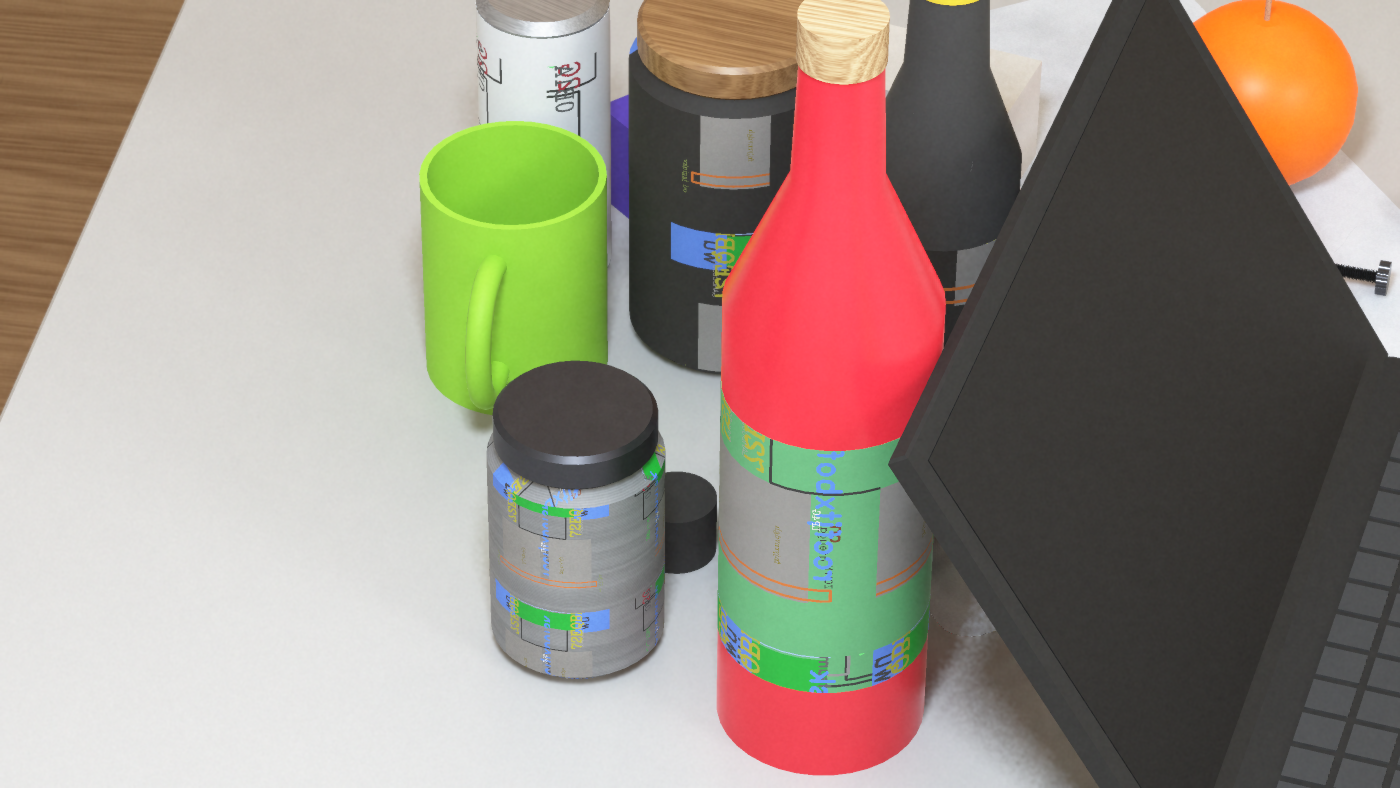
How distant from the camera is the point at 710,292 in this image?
1.74 meters

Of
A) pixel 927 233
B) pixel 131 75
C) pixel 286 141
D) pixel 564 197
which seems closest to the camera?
pixel 927 233

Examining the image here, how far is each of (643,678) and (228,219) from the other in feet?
1.10

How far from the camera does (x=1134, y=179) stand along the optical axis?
1.63 meters

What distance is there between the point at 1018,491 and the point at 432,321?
33.0 cm

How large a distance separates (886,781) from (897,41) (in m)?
0.41

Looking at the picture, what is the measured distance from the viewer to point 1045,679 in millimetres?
1487

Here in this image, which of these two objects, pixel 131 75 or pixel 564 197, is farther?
pixel 131 75

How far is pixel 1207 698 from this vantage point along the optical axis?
1.57 metres

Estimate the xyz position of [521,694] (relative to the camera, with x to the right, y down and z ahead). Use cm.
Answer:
(-6.5, 11.0, 162.1)

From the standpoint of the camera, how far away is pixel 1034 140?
74.17 inches

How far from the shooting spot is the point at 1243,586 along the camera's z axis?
1614 millimetres

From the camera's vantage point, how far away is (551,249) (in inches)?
67.03

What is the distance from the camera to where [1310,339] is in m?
1.71

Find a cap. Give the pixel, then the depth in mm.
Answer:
(689, 522), 1660 mm

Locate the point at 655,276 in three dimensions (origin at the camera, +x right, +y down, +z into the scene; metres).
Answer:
(-0.018, -0.046, 1.750)

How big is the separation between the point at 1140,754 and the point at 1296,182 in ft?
1.37

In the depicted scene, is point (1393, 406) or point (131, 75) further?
point (131, 75)
